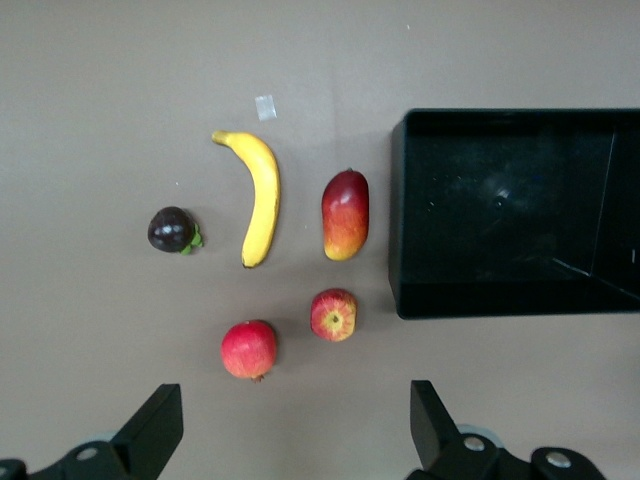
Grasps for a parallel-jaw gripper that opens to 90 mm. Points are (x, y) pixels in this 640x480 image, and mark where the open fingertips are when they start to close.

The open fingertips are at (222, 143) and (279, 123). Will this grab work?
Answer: No

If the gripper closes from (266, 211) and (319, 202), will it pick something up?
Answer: No

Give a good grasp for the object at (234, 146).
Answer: [[248, 197], [289, 187]]

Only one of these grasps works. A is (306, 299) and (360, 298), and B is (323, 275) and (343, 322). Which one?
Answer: A

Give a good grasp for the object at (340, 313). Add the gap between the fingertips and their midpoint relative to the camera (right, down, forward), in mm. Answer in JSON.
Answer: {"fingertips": [[304, 312], [362, 310]], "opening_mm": 82, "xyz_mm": [14, 95, 545]}

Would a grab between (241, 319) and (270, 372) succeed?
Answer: Yes

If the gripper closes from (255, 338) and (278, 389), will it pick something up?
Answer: No

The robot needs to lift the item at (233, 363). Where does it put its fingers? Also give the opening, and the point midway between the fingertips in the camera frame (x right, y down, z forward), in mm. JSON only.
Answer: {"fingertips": [[219, 336], [279, 360]], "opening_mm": 90, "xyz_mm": [-103, 146, 544]}

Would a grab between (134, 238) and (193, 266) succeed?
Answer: No

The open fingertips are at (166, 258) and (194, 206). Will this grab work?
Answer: Yes

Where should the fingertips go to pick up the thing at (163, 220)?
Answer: [[163, 200], [190, 256]]

